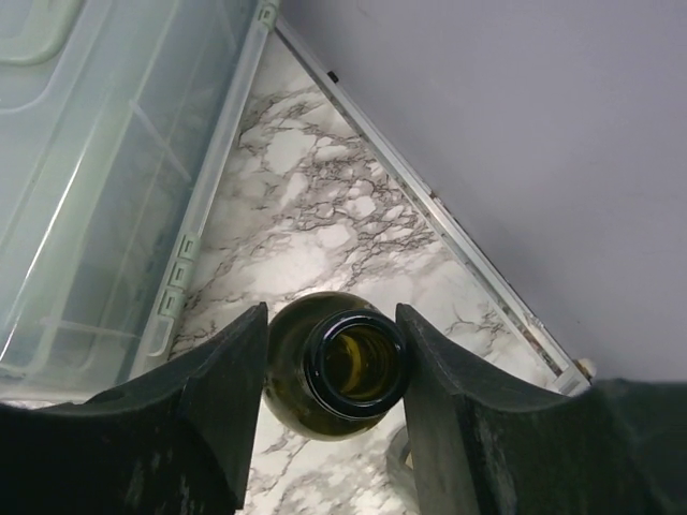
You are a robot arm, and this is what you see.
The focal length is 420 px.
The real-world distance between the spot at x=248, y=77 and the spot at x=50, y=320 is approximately 0.225 m.
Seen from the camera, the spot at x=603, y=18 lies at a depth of 0.227 m.
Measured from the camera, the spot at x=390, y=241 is 0.423 m away.
